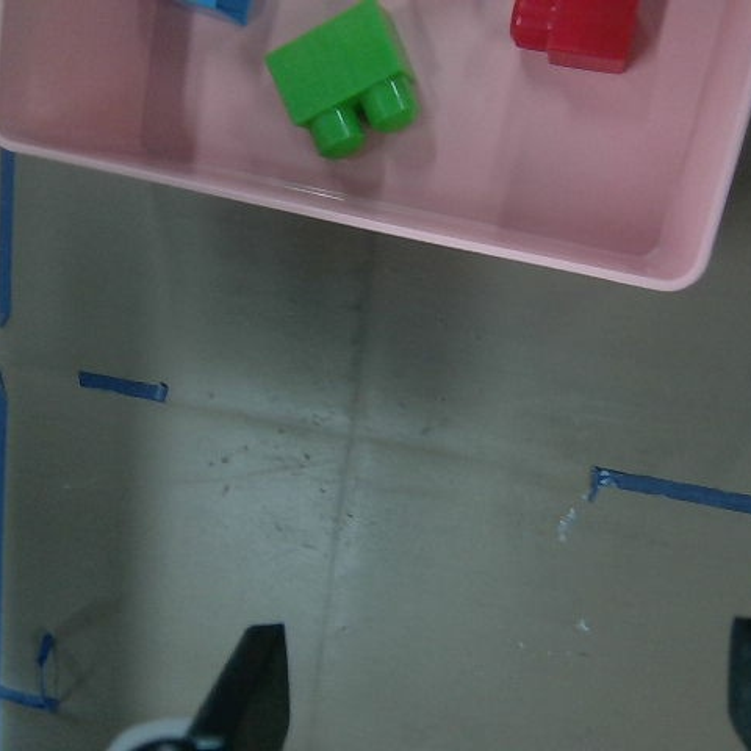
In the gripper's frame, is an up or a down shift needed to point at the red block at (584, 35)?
Up
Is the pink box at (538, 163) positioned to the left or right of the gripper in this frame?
Right
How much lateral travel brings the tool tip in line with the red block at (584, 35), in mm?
Right 52 mm
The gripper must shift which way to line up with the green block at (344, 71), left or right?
Left
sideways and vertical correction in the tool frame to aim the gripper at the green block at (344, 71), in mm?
Left 66 mm / up 191 mm
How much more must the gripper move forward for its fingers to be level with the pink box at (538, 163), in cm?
23.9 cm
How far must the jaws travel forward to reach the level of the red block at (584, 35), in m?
0.207 m
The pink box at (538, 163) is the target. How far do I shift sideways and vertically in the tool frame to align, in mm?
Right 34 mm / up 150 mm
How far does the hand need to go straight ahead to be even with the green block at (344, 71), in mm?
220 mm
